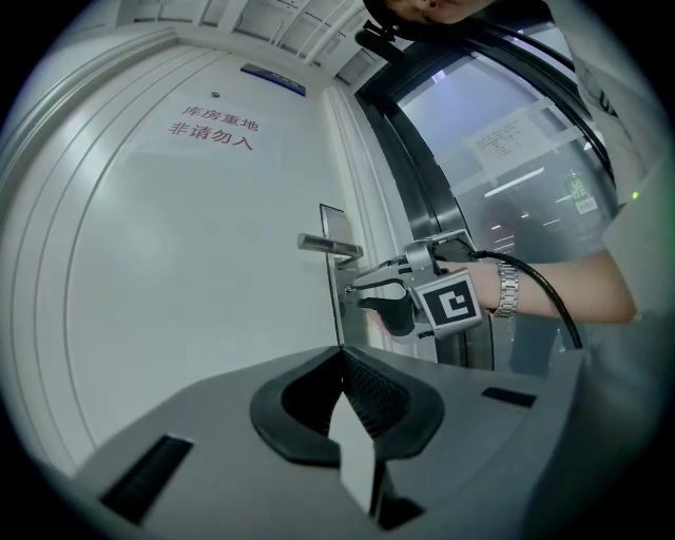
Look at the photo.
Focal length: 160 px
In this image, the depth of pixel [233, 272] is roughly 0.202 meters.
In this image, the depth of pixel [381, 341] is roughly 0.317 meters.
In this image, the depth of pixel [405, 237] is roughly 0.474 meters.
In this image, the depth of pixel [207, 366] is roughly 0.147 meters.
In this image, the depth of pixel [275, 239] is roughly 0.257 meters.
